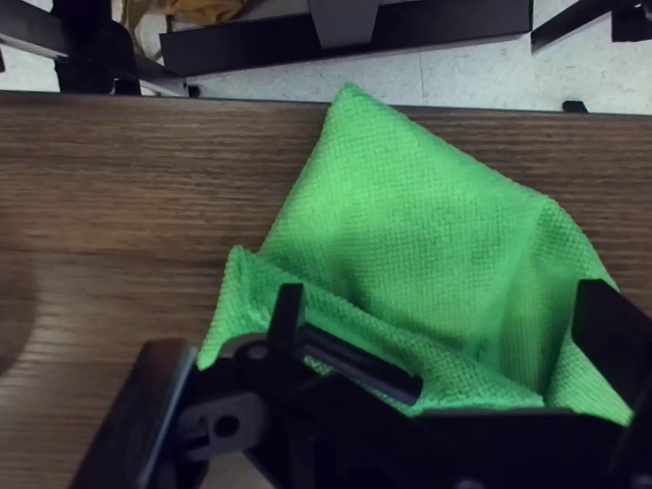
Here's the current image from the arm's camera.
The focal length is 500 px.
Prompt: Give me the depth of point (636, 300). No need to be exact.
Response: ~19 cm

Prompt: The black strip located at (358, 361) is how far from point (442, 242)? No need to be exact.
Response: ~5 cm

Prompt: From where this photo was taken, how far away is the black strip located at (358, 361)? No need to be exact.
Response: ~16 cm

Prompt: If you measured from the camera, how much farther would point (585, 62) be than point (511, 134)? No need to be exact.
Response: ~58 cm

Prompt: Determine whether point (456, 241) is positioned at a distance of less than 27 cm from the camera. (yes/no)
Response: yes

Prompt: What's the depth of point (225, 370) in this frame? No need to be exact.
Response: ~11 cm

